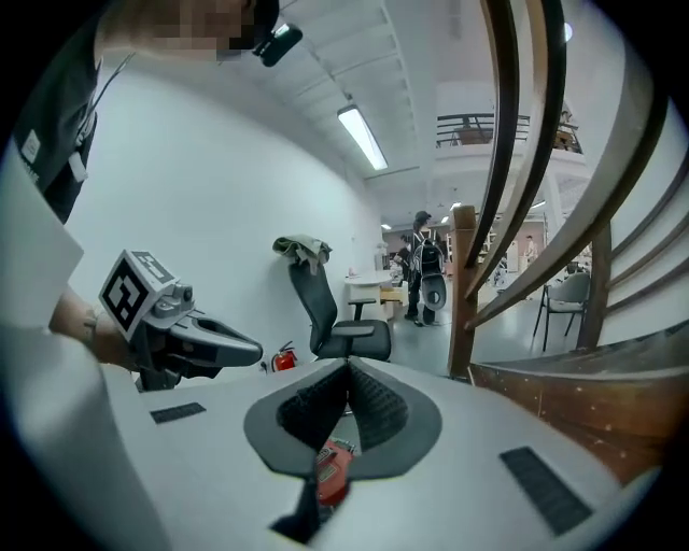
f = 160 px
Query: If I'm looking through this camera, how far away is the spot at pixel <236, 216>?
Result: Around 0.873 meters.
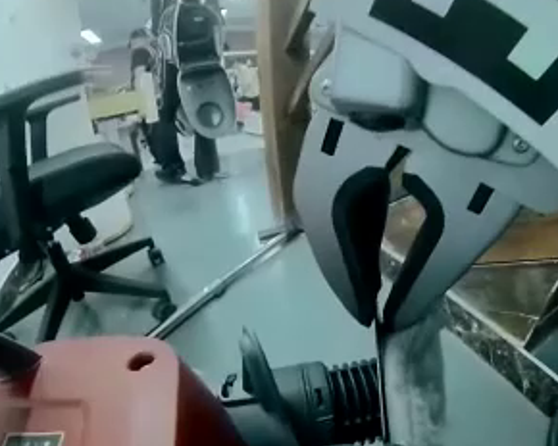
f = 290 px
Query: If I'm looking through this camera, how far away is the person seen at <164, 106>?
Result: Around 2.010 meters.
